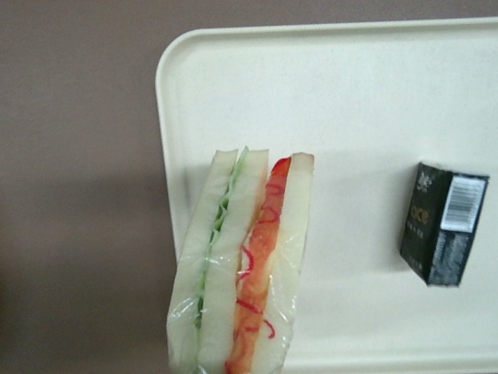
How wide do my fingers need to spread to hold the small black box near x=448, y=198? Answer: Roughly 4.7 cm.
